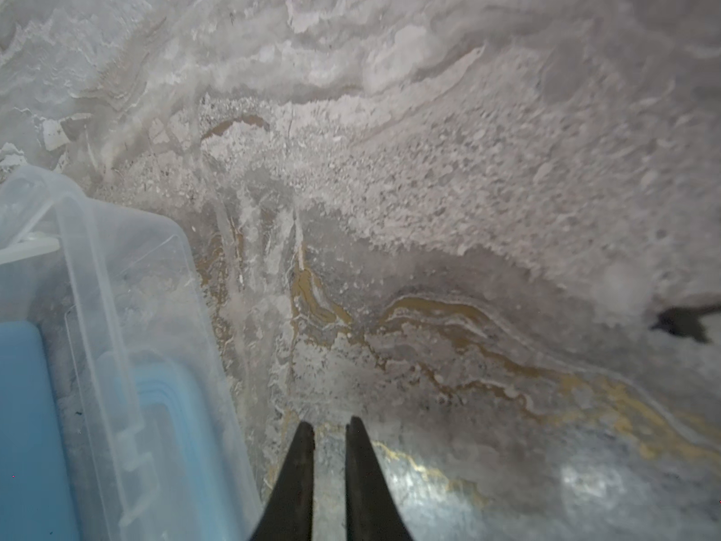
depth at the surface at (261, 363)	12.7 centimeters
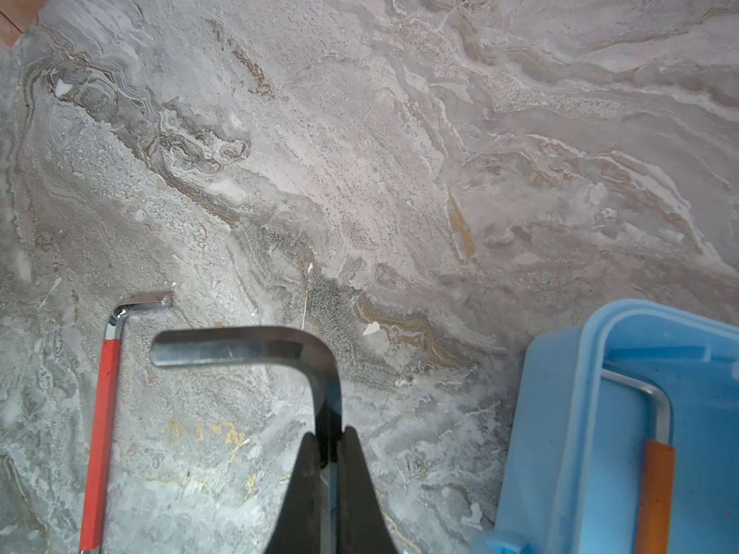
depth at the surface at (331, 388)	8.7 centimeters
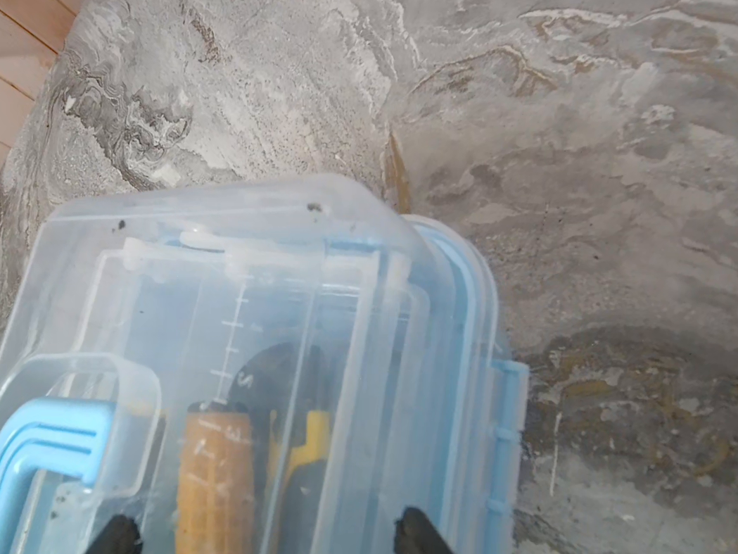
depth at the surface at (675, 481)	17.0 centimeters
